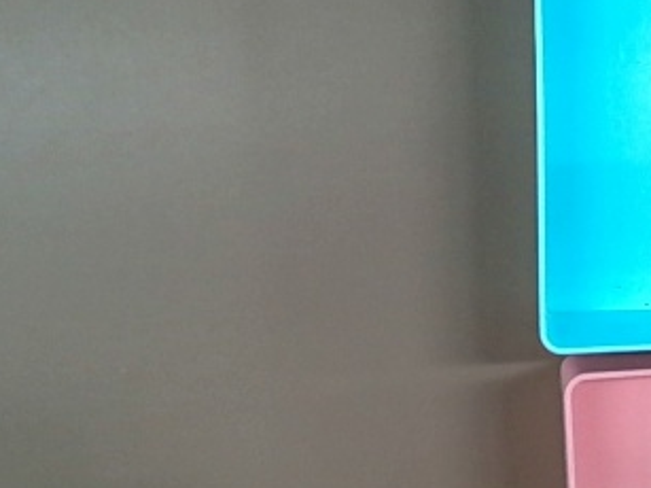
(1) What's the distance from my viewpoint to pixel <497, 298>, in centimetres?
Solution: Roughly 61.3 centimetres.
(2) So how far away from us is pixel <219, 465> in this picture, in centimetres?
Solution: 65.7 centimetres from the camera.
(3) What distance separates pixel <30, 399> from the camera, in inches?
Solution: 26.7 inches, roughly.
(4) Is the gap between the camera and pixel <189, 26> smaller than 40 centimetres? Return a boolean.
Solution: False
